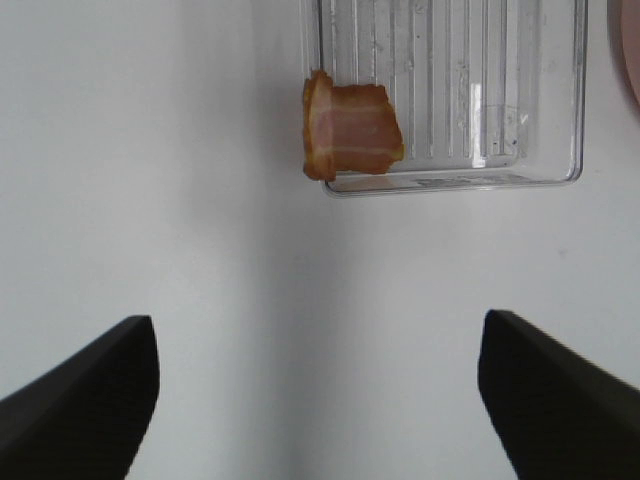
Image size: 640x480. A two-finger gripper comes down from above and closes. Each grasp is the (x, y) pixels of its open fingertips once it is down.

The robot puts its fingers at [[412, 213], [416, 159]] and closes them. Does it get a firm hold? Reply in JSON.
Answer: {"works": true}

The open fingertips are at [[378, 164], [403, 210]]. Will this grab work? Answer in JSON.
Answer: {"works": true}

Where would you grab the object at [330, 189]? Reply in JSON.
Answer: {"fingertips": [[428, 209], [429, 163]]}

